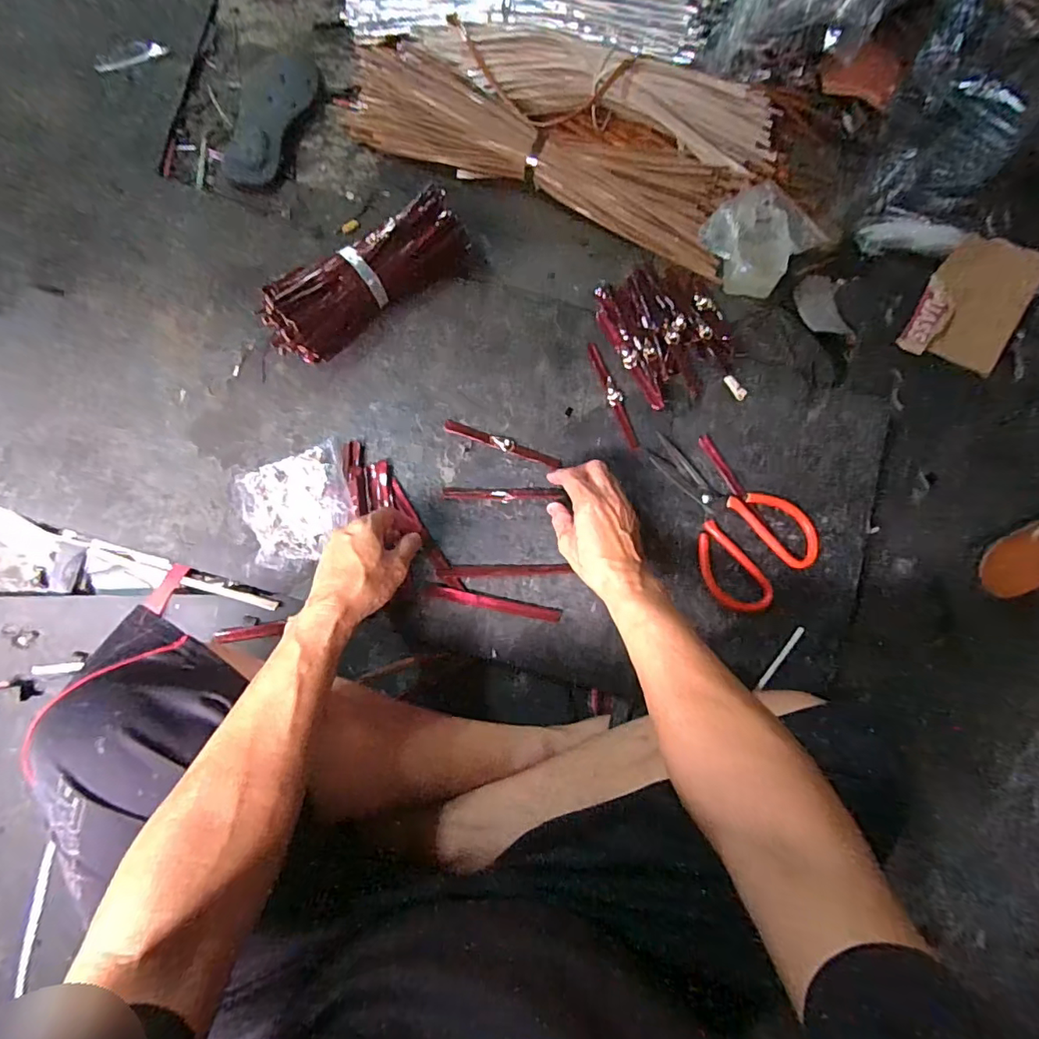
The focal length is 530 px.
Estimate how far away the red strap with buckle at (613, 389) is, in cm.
62.5
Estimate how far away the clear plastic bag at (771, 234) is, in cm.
68.1
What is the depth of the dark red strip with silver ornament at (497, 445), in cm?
60.7
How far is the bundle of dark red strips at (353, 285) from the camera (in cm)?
62.8
